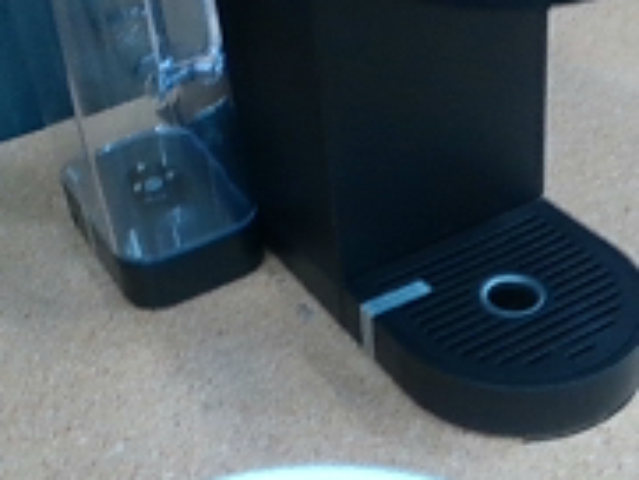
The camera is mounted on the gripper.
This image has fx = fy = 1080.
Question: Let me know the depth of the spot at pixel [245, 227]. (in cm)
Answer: 54.0

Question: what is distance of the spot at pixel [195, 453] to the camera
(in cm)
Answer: 46.0

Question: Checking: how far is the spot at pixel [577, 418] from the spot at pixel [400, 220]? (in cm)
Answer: 11.4

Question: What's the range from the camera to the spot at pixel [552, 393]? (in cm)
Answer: 43.6

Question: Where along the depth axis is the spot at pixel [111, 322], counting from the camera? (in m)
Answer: 0.532

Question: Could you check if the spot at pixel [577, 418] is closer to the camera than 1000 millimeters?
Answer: Yes

